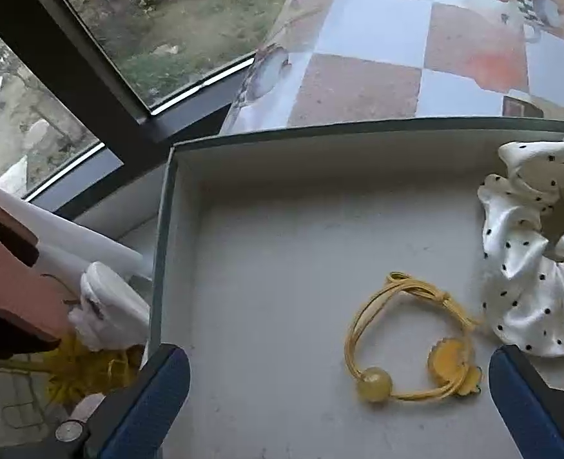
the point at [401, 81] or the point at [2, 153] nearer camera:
The point at [401, 81].
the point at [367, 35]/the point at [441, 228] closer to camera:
The point at [441, 228].
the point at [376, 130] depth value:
153 mm.
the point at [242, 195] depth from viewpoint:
183 mm.
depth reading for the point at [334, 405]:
148 mm.
